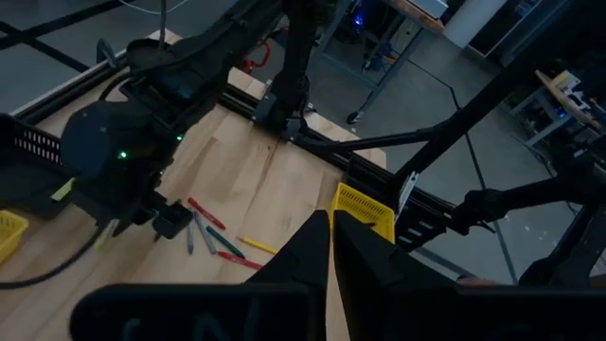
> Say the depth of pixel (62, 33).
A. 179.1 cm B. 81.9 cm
A.
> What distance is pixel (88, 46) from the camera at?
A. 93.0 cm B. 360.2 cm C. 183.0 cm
C.
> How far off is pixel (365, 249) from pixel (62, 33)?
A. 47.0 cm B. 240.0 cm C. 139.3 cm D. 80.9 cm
B.
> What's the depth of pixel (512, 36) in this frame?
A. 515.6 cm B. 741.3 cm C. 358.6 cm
A.
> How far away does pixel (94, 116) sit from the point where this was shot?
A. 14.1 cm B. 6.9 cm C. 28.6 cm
C.
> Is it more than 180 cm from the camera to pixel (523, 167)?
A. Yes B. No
A.
